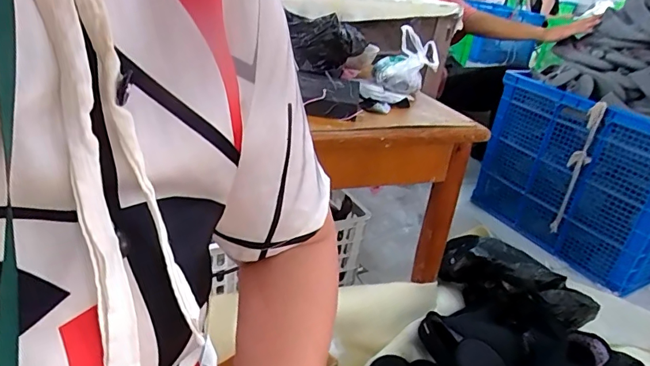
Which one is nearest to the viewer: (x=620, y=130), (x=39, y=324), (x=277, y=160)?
(x=39, y=324)

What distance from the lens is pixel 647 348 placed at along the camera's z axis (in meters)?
1.18

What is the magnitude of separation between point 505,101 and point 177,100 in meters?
1.77

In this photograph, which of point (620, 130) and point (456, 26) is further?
point (456, 26)

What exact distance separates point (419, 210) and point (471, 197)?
1.013ft

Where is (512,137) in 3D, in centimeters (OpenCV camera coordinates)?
(69.3, -16.7, 169.7)

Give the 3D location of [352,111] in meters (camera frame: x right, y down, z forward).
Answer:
(0.048, -0.125, 0.809)

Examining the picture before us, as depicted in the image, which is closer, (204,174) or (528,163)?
(204,174)

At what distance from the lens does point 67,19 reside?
0.550 feet

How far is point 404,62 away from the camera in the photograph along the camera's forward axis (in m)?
0.98

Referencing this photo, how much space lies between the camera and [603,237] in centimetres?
142.9

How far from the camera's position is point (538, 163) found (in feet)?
5.31

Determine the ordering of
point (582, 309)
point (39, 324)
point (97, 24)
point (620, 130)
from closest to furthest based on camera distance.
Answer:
1. point (97, 24)
2. point (39, 324)
3. point (582, 309)
4. point (620, 130)

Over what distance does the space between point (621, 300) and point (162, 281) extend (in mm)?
1399

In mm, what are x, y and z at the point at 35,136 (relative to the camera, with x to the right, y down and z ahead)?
(-110, -18, 174)

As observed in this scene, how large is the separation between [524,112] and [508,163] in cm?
19.4

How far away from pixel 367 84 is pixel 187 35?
2.778ft

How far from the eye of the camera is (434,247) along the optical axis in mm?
956

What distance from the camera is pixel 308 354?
0.31 metres

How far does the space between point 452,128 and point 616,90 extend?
3.577ft

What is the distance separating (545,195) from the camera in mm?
1576

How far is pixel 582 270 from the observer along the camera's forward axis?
1462 millimetres

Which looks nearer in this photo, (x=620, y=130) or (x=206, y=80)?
(x=206, y=80)
